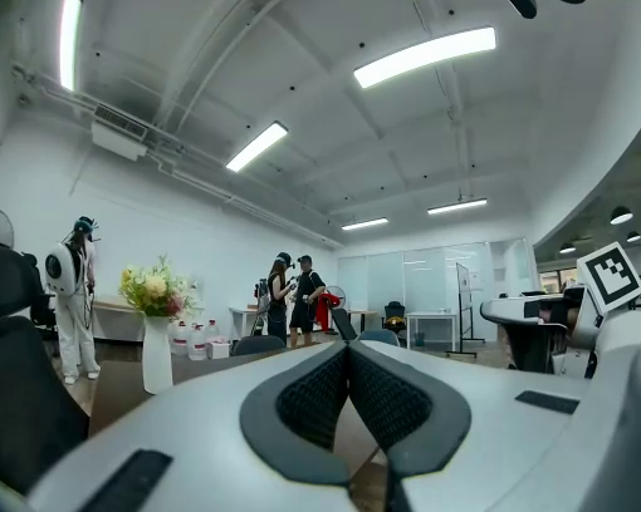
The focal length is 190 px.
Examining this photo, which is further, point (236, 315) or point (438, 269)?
point (438, 269)

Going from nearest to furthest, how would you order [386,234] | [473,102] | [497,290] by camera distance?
[473,102] < [497,290] < [386,234]

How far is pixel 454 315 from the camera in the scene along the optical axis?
298.4 centimetres

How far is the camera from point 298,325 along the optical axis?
2991 mm

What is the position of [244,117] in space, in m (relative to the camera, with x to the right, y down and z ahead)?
(-1.206, -2.085, 2.428)

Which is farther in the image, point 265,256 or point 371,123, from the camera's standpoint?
point 265,256

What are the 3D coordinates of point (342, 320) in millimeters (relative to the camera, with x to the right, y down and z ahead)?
(241, 741, 2098)

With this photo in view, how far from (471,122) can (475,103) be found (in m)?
0.377

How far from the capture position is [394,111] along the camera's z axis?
2262 millimetres

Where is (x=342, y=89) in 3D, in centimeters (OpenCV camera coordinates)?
(23.1, -216.3, 196.2)

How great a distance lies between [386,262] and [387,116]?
11.761 ft

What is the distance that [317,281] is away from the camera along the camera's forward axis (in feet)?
10.102

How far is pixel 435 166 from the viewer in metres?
3.257

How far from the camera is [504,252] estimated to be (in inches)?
129.13

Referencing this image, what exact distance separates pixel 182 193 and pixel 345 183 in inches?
130.32

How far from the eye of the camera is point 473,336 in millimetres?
3209

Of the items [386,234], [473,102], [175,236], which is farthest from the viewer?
[386,234]

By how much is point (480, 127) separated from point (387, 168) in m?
1.925

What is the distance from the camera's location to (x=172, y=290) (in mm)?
451

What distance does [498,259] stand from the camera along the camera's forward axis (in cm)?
335.0

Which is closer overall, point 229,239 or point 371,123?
point 371,123

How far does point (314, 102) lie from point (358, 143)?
1.098 meters

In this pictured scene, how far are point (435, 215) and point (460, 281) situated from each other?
2.301 m
